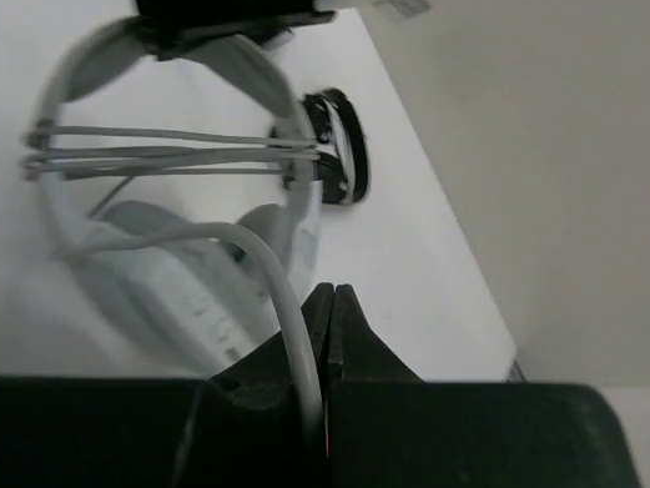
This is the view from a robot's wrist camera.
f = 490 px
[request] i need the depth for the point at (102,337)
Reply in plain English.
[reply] About 0.416 m.
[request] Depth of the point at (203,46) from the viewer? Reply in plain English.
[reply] The depth is 0.315 m.
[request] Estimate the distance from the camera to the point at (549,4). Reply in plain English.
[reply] About 0.632 m.
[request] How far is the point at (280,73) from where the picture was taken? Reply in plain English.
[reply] Somewhere near 0.331 m.
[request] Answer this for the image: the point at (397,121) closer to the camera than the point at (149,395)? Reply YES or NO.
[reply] NO
